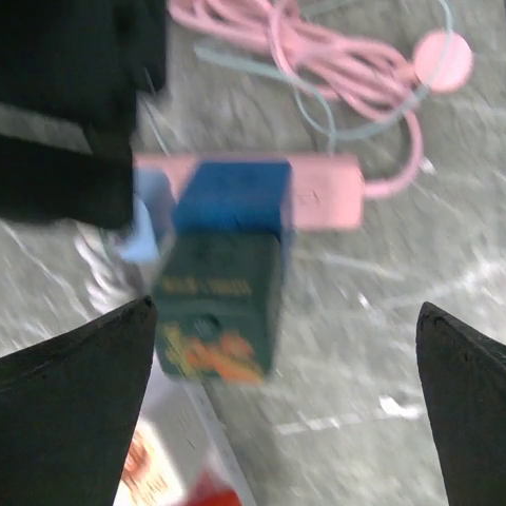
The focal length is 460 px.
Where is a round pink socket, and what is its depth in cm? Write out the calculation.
Position in the image: (452, 69)
Edges: (443, 31), (443, 92)
Size in pixels = 92 - 31 = 61 px
Actual size ≈ 3.7 cm
Depth = focal length × actual size / size in pixels = 460 × 3.7 / 61 = 27.9 cm
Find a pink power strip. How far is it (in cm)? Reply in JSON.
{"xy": [329, 181], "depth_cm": 29.0}
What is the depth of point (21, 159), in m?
0.096
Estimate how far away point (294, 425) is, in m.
0.339
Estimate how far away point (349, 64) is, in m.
0.291
